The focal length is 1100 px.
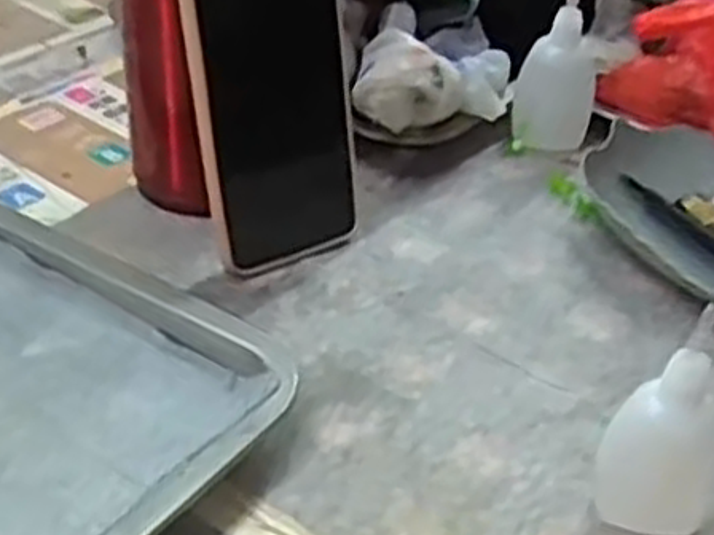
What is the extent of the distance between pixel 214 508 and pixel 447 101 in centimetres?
29.0

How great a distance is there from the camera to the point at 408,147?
609mm

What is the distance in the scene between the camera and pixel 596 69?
2.166 ft

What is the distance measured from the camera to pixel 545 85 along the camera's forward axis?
0.632 meters

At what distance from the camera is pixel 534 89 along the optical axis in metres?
0.631

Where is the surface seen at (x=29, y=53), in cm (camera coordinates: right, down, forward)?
(-20.0, -13.0, 69.9)

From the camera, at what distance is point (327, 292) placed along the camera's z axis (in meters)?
0.524

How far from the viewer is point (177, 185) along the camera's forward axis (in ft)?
1.828

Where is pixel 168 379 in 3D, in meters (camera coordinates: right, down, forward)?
(-0.078, 0.047, 0.459)

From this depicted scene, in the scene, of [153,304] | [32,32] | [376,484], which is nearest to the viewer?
[376,484]

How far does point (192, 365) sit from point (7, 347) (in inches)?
3.15

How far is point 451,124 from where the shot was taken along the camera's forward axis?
61.7 cm

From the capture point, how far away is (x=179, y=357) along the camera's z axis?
466 millimetres

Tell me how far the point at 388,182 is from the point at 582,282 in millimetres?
130

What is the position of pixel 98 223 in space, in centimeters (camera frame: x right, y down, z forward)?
(-12.8, -2.1, 55.9)

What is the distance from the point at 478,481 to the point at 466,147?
0.817ft

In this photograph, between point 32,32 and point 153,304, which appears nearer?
point 153,304

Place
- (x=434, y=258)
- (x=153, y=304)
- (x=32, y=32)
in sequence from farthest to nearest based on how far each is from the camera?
(x=32, y=32), (x=434, y=258), (x=153, y=304)

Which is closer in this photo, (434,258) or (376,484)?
(376,484)

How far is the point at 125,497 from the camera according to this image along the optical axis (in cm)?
40.7

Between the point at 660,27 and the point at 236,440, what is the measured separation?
1.161ft

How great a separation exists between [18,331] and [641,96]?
0.375 m
